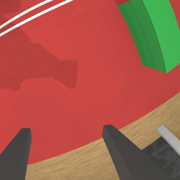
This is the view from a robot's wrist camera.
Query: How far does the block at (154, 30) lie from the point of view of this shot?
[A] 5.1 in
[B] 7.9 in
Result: A
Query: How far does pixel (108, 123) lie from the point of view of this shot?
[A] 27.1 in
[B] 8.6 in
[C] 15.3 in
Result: B
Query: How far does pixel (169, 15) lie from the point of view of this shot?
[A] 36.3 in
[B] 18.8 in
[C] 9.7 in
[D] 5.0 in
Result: D
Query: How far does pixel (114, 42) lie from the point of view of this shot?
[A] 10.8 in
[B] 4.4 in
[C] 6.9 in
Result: C
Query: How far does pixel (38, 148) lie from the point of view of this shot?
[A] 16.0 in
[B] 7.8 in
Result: B
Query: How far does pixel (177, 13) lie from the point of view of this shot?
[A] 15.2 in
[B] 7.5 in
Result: B
